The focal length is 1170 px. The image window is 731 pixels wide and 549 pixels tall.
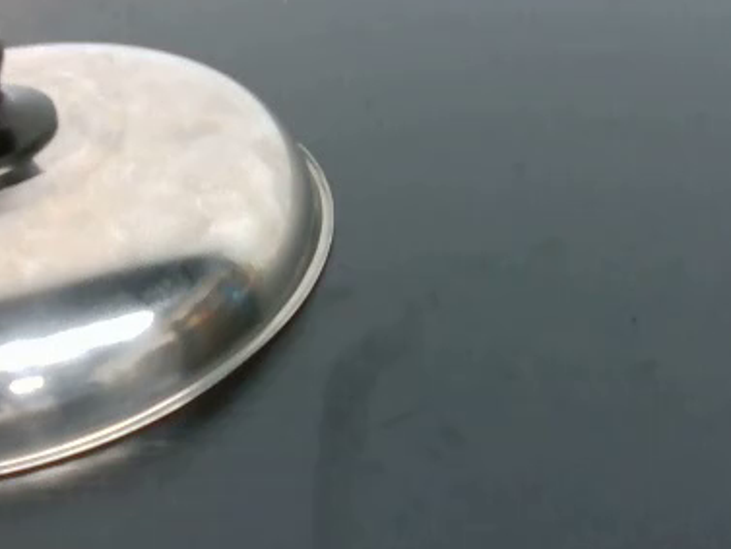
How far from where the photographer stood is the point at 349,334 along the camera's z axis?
0.37 meters

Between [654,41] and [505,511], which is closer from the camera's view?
[505,511]

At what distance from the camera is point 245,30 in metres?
0.56

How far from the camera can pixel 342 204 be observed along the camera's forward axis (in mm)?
435

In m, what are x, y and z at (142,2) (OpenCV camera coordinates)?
(-0.109, -0.133, 0.599)

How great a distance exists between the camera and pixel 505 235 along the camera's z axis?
0.41 meters

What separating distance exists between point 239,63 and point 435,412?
248mm

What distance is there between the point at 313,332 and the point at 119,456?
72 millimetres

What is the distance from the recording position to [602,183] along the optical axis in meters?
0.43

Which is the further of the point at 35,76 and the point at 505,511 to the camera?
the point at 35,76

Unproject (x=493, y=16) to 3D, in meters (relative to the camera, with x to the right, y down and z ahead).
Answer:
(0.059, -0.119, 0.550)

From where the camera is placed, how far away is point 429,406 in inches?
13.51

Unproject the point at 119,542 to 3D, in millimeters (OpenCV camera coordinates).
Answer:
(-65, 71, 316)

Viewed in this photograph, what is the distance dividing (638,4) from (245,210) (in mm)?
248

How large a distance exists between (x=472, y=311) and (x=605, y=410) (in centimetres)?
6.2

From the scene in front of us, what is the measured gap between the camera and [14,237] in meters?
0.36

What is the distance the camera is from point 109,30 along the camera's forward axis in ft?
1.90

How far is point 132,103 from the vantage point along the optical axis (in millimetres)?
430

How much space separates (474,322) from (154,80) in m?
0.16

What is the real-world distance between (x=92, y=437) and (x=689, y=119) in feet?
0.84

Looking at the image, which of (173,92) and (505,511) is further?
(173,92)
